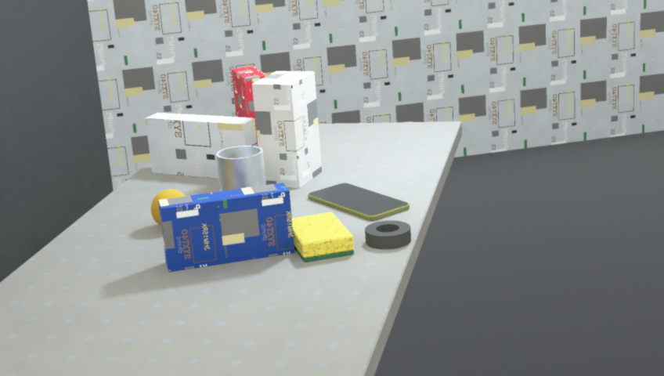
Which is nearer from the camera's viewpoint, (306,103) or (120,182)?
(306,103)

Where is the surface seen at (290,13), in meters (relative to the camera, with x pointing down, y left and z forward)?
(-0.722, 0.170, 4.637)

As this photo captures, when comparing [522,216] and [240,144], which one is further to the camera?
[522,216]

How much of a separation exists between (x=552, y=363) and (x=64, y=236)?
1.762 m

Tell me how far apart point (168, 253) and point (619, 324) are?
6.842ft

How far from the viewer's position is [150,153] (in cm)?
189.9

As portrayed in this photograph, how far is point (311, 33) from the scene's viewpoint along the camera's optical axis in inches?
184.19

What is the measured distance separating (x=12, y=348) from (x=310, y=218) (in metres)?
0.455

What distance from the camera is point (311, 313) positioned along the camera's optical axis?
130.5 cm

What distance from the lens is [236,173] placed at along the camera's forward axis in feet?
5.453

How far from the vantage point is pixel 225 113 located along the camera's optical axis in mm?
4701

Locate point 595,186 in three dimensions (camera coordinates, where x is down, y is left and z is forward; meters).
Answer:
(-0.008, -1.047, 4.448)

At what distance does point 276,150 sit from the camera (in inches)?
69.38

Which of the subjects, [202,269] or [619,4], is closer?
[202,269]

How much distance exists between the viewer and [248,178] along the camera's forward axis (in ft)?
5.469

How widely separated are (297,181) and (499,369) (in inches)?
56.97

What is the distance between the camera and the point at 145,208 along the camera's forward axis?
1.727 metres

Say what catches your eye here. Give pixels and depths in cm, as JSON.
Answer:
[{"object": "sponge", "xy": [321, 237], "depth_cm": 146.8}, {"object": "box", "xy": [226, 226], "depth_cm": 146.4}]
